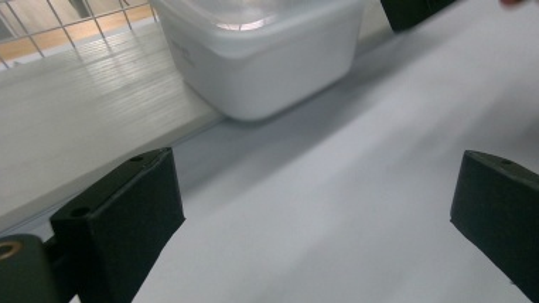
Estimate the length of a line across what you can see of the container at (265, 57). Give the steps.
Physical size: about 13.0 cm
Edges: (173, 60), (351, 60)
Size in pixels = 351 - 173 = 178 px
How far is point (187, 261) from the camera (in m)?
0.161
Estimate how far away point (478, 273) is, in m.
0.159
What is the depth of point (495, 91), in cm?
26.2
